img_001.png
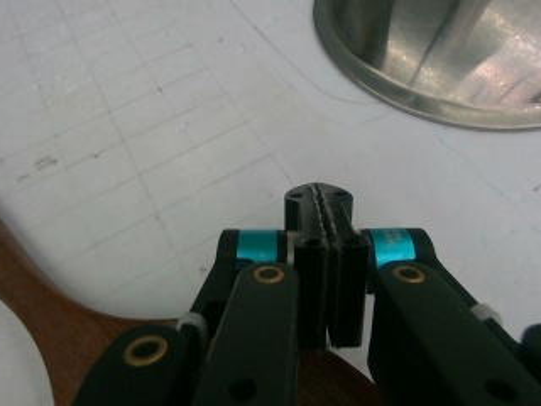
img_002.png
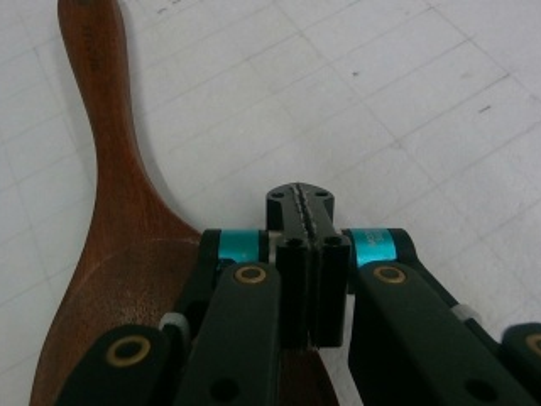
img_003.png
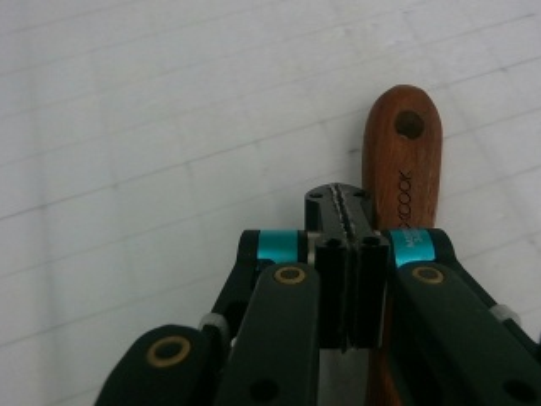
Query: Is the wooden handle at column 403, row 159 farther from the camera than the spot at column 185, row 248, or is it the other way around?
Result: The spot at column 185, row 248.
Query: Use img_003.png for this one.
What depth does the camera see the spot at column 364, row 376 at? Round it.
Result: 9 cm.
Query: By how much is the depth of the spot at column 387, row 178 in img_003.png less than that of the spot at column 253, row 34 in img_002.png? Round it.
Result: 5 cm.
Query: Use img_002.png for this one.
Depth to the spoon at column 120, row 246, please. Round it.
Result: 9 cm.
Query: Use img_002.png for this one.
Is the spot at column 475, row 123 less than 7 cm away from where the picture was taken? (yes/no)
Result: No.
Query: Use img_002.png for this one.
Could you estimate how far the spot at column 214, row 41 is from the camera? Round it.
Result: 14 cm.
